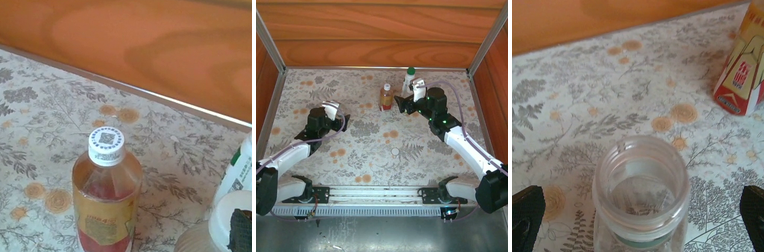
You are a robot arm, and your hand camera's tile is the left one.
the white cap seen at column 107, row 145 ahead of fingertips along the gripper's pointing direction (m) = 0.13
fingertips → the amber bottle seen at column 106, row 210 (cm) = 16
